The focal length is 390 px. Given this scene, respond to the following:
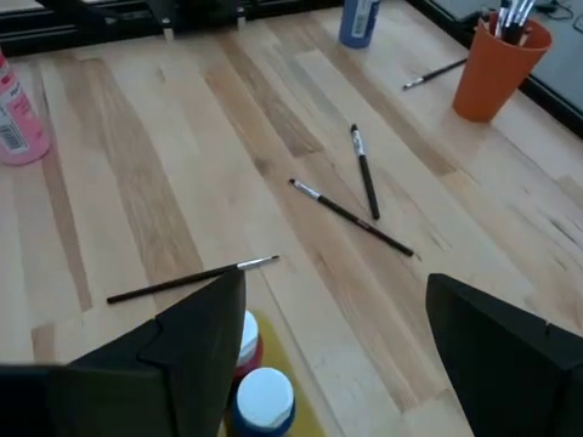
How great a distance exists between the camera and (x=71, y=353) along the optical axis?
0.288 metres

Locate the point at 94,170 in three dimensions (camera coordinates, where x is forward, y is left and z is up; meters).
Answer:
(0.396, 0.196, 0.048)

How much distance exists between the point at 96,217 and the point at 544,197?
460mm

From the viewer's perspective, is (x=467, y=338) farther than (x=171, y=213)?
No

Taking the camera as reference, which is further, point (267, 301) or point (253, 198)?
point (253, 198)

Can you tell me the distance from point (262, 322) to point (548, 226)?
1.015ft

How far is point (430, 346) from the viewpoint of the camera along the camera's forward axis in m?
0.312

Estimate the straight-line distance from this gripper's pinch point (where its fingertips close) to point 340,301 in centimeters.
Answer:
22.9

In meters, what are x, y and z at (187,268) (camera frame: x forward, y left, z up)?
(0.337, 0.088, -0.043)

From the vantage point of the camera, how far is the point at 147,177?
395 mm

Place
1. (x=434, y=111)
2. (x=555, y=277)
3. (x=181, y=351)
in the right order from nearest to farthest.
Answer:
(x=181, y=351), (x=555, y=277), (x=434, y=111)

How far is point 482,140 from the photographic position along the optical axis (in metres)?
0.472

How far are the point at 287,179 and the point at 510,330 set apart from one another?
34.7 centimetres

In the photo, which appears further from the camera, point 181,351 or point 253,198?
point 253,198

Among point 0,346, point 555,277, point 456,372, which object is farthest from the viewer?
point 555,277

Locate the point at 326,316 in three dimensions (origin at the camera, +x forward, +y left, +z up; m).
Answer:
(0.321, -0.028, -0.080)

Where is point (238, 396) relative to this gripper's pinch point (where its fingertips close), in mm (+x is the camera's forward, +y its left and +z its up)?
(78, 39, -65)

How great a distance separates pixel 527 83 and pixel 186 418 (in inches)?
24.55

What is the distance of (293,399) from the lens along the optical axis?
18.8 centimetres

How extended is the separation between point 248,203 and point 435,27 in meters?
0.479

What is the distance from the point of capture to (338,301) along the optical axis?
1.083ft

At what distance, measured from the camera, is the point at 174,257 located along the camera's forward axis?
343 millimetres

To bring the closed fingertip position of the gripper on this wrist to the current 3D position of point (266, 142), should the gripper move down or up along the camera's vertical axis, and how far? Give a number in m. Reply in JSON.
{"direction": "up", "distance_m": 0.103}

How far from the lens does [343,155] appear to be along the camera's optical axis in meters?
0.437

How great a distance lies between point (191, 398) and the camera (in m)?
0.069

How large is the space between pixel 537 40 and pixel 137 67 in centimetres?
48.0

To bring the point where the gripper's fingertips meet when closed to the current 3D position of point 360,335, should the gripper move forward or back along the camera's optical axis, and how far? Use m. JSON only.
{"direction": "forward", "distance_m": 0.204}
